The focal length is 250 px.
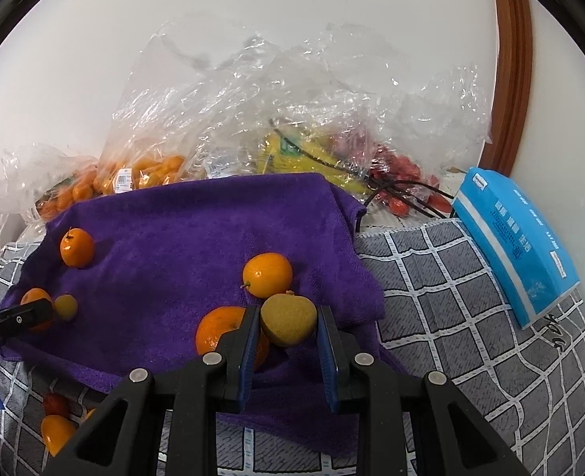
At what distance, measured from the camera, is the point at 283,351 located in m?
0.139

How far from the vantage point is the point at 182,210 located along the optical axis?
9.73 inches

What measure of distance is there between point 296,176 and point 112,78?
36.5cm

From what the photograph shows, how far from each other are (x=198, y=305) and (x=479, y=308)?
0.222 metres

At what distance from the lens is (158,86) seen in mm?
250

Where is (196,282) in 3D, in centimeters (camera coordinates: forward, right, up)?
(18.3, -7.7, -3.5)

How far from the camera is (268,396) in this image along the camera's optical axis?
0.094 meters

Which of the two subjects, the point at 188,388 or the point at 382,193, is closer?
the point at 188,388

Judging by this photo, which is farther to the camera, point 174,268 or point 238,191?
point 238,191

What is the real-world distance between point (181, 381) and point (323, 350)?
5.5 centimetres

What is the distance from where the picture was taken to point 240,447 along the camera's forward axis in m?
0.096

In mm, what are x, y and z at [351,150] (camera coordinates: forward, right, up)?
(251, 64, 96)

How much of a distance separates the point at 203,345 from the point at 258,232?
125mm

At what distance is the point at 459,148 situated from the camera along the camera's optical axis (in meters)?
0.320

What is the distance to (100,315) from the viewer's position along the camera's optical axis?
0.501 ft

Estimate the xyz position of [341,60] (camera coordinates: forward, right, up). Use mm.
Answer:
(176, 45, 162)

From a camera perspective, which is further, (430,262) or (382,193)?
(382,193)

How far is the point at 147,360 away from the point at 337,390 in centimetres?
13.5

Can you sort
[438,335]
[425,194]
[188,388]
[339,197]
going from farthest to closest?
1. [425,194]
2. [339,197]
3. [438,335]
4. [188,388]

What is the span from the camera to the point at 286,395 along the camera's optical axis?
3.71 inches

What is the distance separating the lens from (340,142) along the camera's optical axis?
251mm

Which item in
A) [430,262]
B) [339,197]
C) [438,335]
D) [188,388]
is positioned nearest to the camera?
[188,388]

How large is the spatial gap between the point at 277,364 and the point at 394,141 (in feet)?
0.857
